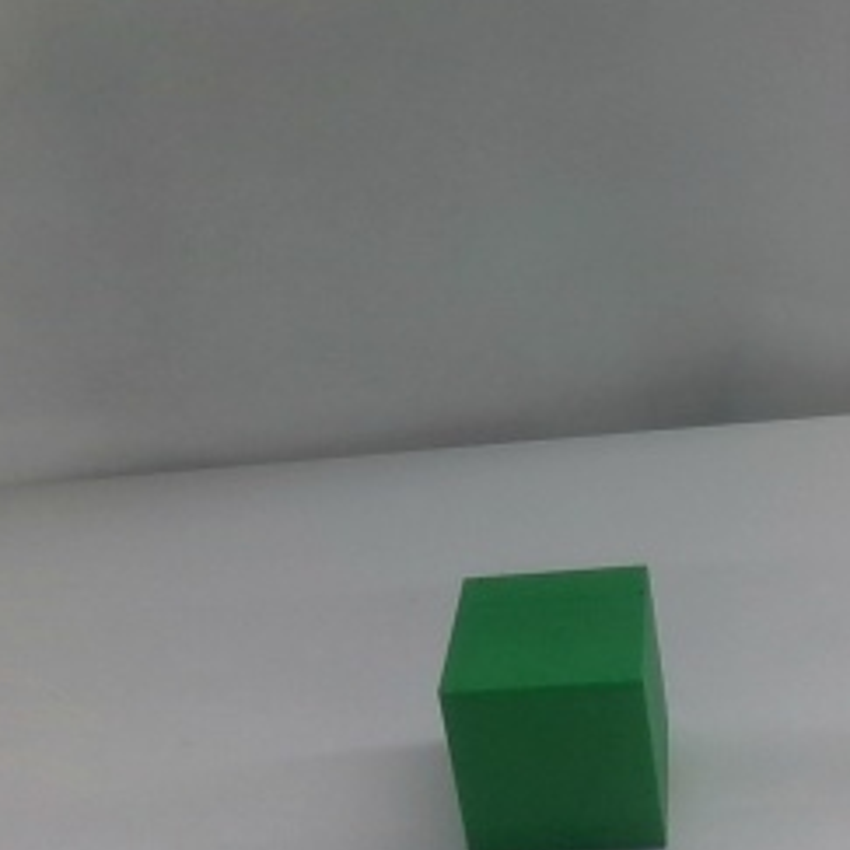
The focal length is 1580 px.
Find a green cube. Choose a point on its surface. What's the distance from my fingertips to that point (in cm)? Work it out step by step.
Where the fingertips would meet: at (591, 711), depth ~ 11.9 cm
Green cube: at (554, 683), depth ~ 37.0 cm
Forward = object depth - fingertip depth = 37.0 - 11.9 = 25.1 cm
Right of the fingertips ~ 0.7 cm
Down from the fingertips ~ 6.1 cm
Distance = sqrt(forward**2 + right**2 + down**2) = sqrt(25.1**2 + 0.7**2 + 6.1**2) = 25.8 cm
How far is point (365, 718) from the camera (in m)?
0.460
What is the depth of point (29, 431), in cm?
63.1
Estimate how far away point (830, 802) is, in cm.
39.8
